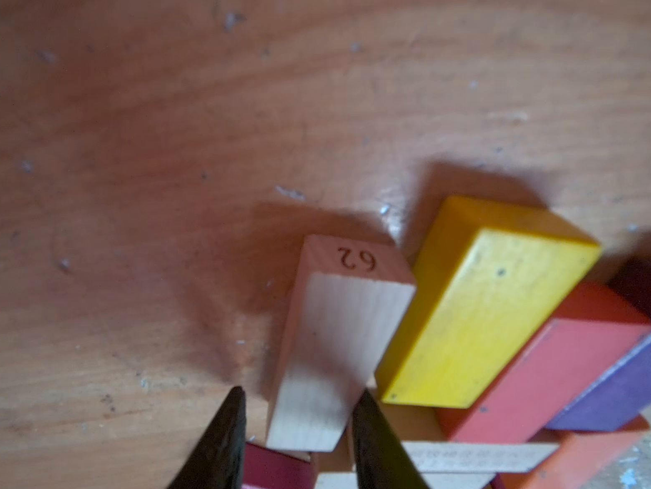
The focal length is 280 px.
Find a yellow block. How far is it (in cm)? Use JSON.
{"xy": [486, 311], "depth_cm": 6.7}
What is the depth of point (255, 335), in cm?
8.9
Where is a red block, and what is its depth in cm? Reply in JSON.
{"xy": [551, 372], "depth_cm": 8.0}
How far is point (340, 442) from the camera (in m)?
0.118
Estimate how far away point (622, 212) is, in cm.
7.0
